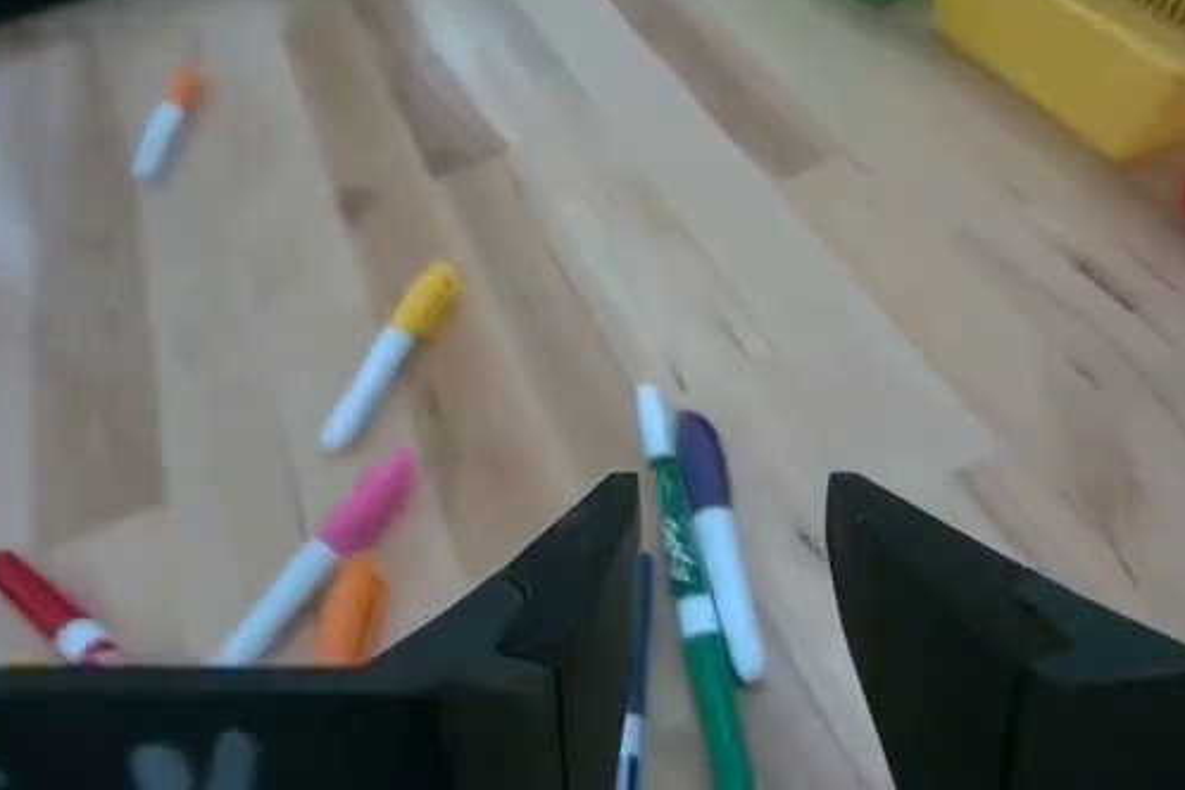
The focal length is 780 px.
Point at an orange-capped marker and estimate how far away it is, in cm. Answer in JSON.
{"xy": [353, 610], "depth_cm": 23.3}
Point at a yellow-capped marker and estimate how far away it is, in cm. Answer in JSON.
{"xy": [415, 317], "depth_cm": 29.8}
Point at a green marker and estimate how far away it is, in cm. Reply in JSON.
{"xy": [707, 660], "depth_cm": 21.6}
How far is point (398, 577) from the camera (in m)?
0.25
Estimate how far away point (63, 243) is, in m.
0.35
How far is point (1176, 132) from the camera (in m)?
0.32
